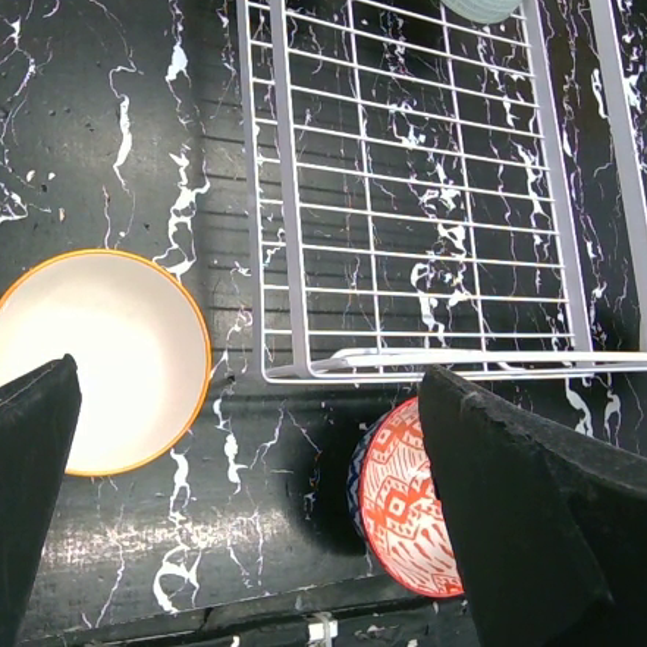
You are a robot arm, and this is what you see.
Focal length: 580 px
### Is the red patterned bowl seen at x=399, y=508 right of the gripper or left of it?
right

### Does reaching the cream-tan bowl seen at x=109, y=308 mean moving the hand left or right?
left

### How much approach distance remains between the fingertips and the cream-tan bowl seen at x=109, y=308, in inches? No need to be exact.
5 in

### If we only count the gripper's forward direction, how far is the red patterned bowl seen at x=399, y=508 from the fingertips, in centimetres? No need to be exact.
6 cm

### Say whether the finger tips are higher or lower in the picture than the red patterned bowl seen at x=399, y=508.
higher

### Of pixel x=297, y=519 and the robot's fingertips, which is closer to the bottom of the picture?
pixel x=297, y=519

